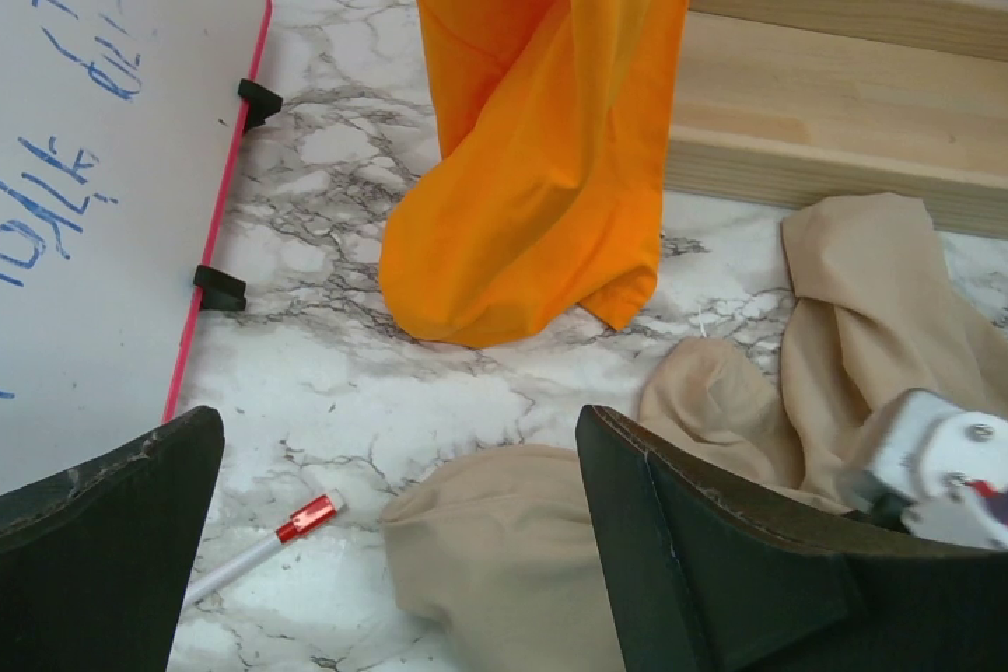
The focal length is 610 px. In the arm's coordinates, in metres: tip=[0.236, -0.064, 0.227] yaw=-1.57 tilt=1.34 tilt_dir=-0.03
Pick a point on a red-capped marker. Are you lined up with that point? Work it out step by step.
Red-capped marker: at (325, 504)
Where the gripper would land if it went straight down: (375, 548)
Offset right in the picture ≈ -0.029 m
Offset up in the picture ≈ 0.021 m
Picture right, in the arm's axes = (cos(yaw), sin(yaw)) = (cos(-1.57), sin(-1.57)) = (0.001, -1.000)
Picture up, in the arm's axes = (-sin(yaw), cos(yaw)) = (1.000, 0.001)
Move = offset right × picture right + offset up × picture up = -0.029 × (0.001, -1.000) + 0.021 × (1.000, 0.001) = (0.021, 0.029) m
Target = tip + move = (0.236, -0.064) + (0.021, 0.029) = (0.257, -0.035) m
Length of the move = √(0.021² + 0.029²) = 0.036 m
Lined up (within 0.02 m)? 0.036 ≥ 0.02, so no
